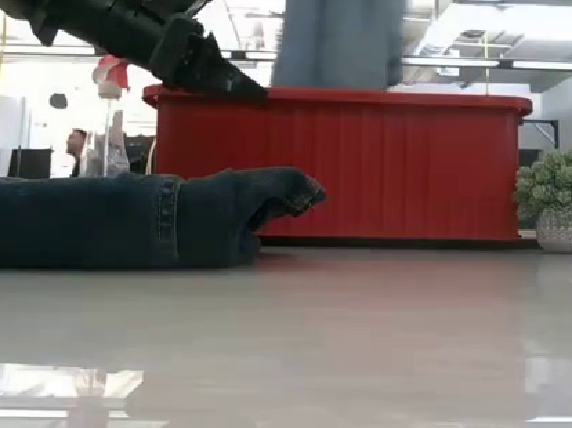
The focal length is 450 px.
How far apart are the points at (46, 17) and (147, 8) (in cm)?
8.6
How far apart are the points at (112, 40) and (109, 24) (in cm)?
1.4
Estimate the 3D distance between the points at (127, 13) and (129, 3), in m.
0.009
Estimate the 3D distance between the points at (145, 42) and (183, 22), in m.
0.077
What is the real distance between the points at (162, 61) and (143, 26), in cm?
7.8
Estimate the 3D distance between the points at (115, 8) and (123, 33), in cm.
2.2
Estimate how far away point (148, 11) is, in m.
0.412
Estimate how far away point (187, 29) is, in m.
0.350
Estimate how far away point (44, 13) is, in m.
0.396
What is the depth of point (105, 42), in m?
0.411
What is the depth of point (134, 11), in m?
0.405
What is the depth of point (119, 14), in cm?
40.1
